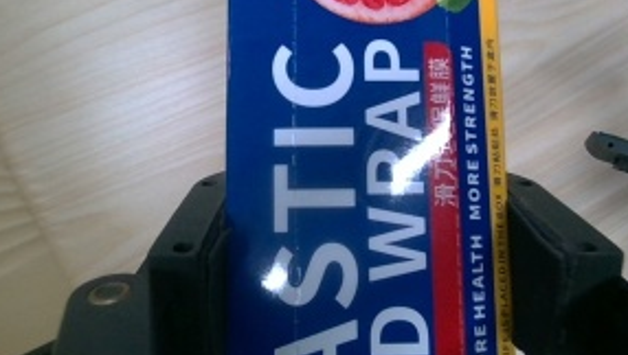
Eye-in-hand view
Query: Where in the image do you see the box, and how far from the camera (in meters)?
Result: column 359, row 185, 0.087 meters
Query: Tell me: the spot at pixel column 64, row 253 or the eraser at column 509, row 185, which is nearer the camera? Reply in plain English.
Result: This photo doesn't show any eraser.
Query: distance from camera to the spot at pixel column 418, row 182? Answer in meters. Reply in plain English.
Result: The spot at pixel column 418, row 182 sits 0.087 meters from the camera.
